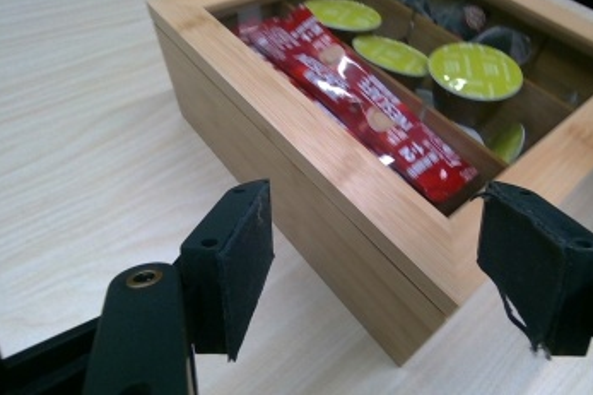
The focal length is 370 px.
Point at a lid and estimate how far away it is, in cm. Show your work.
Pixel: (474, 70)
Endpoints: (429, 71), (520, 71)
Size in pixels = 520 − 429 = 91 px
Actual size ≈ 5.2 cm
Distance from the camera = focal length × actual size ÷ size in pixels = 370 × 5.2 ÷ 91 = 21.1 cm
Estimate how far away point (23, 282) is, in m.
0.194
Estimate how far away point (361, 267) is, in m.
0.162
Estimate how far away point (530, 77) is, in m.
0.283
